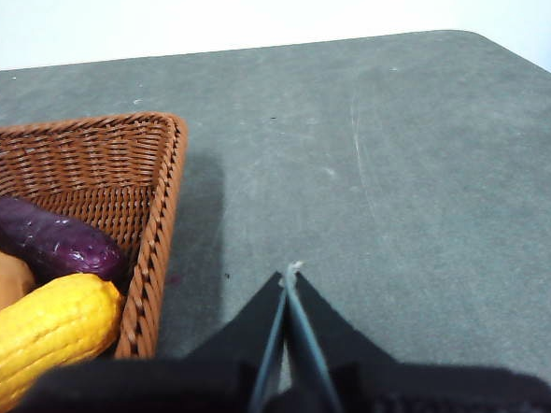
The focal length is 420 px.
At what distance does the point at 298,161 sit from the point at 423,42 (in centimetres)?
40.7

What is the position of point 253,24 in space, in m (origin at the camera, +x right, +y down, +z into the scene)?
(-0.035, -0.291, 0.671)

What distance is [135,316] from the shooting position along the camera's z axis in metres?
0.188

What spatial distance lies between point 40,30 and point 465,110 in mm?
619

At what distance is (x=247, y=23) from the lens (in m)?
0.670

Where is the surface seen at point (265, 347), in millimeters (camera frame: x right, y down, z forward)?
(-2, 28, 84)

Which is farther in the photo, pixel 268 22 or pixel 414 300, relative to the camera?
pixel 268 22

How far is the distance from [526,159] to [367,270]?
20.9 centimetres

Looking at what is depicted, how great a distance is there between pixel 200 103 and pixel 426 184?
0.302 m

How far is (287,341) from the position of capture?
0.117 metres

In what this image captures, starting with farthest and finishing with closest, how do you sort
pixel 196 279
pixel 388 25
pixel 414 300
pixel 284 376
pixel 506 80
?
1. pixel 388 25
2. pixel 506 80
3. pixel 196 279
4. pixel 414 300
5. pixel 284 376

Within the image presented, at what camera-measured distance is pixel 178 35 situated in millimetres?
672

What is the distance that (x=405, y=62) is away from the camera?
0.599 m

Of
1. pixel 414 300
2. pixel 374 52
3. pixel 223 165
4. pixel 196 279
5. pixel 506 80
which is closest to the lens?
pixel 414 300

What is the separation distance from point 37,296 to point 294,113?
343 millimetres

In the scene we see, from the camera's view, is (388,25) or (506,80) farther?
(388,25)

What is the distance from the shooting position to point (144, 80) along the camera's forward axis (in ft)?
1.986

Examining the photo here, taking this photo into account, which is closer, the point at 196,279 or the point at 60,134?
the point at 196,279

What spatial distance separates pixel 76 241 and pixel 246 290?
0.106 metres

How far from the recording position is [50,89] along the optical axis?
60.0 centimetres

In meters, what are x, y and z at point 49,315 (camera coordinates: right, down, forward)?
(-0.107, 0.052, 0.206)

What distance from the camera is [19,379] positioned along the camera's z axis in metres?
0.196

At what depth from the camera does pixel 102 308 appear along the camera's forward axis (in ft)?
0.712
